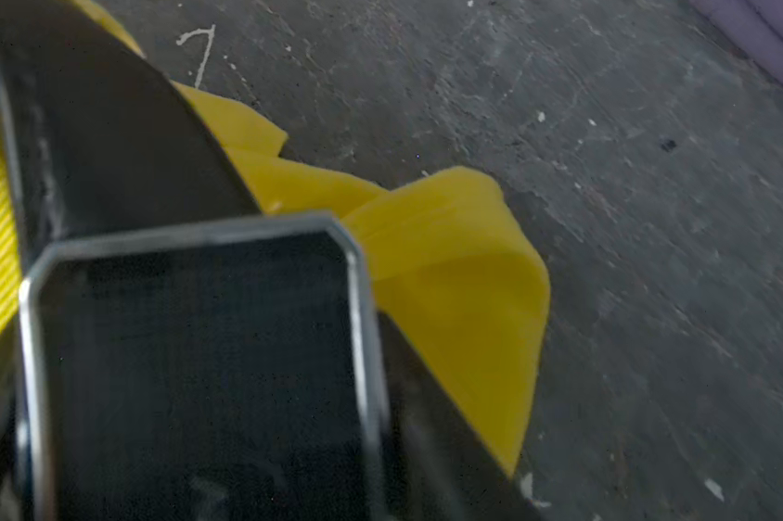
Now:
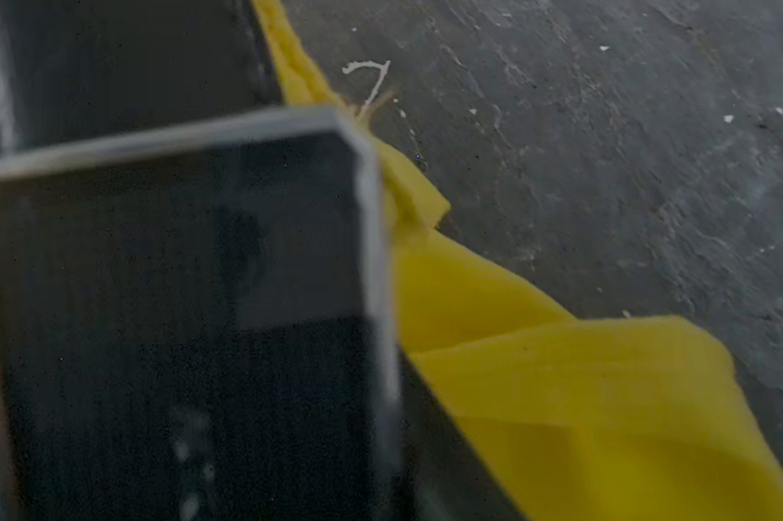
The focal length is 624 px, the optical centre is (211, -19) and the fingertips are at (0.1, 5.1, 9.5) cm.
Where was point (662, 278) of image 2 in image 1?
[444, 137]
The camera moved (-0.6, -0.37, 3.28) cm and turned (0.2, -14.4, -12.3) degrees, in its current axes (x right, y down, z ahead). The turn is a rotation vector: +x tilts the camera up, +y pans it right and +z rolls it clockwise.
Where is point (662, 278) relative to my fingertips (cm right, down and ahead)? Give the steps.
In image 1: (444, 137)
Lens distortion: small
Corrected for the turn = (444, 137) rotated by (-0.2, 14.4, 12.3) degrees = (598, 231)
Shift in x = 598 - 662 = -64 px
Pixels from centre = 598 - 211 = 387 px
Depth = (focal length * move right - pixels from centre * move ahead) / shift = (624 * (-0.6) - 387 * 3.28) / (-64) = (-374.4 - 1269.36) / (-64) = -1643.76 / (-64) = 25.7 cm
Right of the camera ~ 18.7 cm
Down from the camera ~ 11.4 cm
Offset = (right, down, depth) - fingertips = (18.7, 11.4, 25.7) - (0.1, 5.1, 9.5) = (18.6, 6.3, 16.2) cm
Would the fingertips close on that exact spot? no
